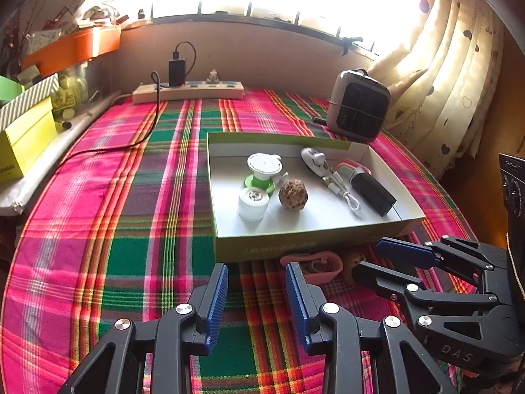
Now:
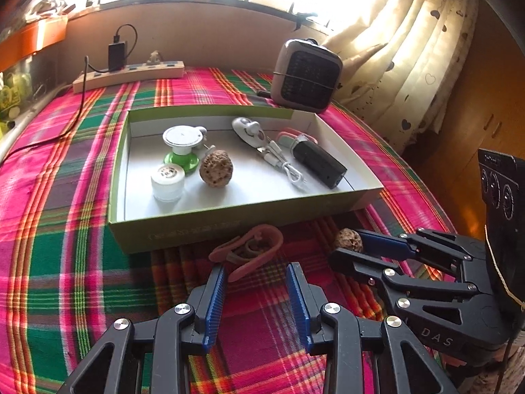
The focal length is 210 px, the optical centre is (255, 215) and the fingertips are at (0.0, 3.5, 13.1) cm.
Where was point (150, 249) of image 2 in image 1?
[241, 260]
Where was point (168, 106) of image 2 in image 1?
[238, 130]
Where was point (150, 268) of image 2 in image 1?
[239, 276]
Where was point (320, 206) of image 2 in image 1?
[375, 234]
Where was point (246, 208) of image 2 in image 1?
[321, 233]
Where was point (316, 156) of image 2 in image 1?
[371, 187]
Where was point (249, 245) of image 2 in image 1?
[314, 265]
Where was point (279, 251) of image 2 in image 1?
[340, 274]
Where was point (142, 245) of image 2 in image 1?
[236, 256]
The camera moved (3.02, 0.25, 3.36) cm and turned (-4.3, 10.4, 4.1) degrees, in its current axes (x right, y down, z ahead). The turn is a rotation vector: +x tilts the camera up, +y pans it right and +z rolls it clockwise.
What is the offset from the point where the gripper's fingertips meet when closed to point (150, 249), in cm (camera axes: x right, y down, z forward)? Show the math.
Same point in image 1: (241, 260)
Lens distortion: too large to triangulate
Estimated depth ~ 12.2 cm
Right of the camera ~ -6.8 cm
Down from the camera ~ 2.2 cm
From the fingertips = (right, down, depth) - fingertips = (-6.8, 2.2, 12.2) - (0.0, 3.5, 13.1) = (-6.8, -1.3, -0.9) cm
Between the fingers? no
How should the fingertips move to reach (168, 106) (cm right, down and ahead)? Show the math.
Same point in image 1: (238, 130)
Lens distortion: too large to triangulate
Estimated depth ~ 18.3 cm
Right of the camera ~ -9.1 cm
Down from the camera ~ -11.3 cm
From the fingertips = (right, down, depth) - fingertips = (-9.1, -11.3, 18.3) - (0.0, 3.5, 13.1) = (-9.1, -14.8, 5.2) cm
Between the fingers? no
